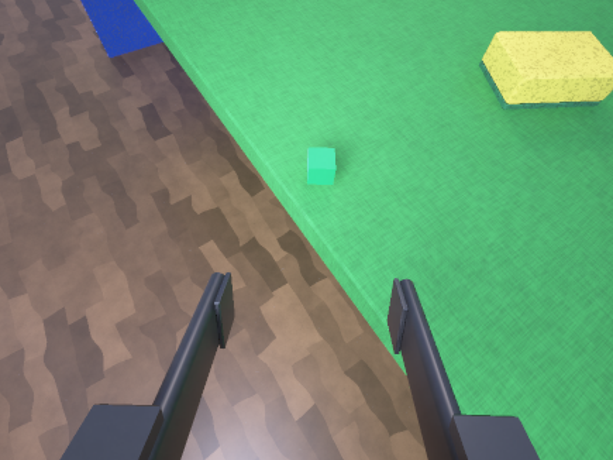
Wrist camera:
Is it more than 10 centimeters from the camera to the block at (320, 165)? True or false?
True
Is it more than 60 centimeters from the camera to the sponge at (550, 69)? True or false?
False
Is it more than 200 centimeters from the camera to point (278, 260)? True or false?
False
